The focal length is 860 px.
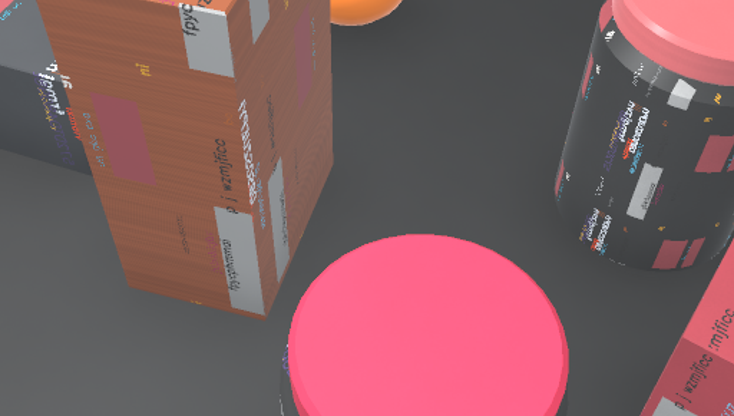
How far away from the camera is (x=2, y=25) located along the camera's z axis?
404 millimetres

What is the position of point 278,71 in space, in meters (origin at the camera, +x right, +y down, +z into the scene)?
(-0.032, -0.049, 0.312)

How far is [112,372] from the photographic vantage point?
1.171 ft

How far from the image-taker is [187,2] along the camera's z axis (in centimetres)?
25.4

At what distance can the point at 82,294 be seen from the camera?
382mm

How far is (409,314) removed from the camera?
23.7 cm

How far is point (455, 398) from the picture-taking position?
0.723ft

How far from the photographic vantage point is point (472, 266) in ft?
0.813

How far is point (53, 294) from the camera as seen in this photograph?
0.381 meters

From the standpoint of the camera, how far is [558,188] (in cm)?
40.8

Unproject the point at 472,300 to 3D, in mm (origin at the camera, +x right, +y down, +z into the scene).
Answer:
(29, 26, 240)

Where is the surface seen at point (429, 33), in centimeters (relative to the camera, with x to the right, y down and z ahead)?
(3.7, -10.2, 50.5)
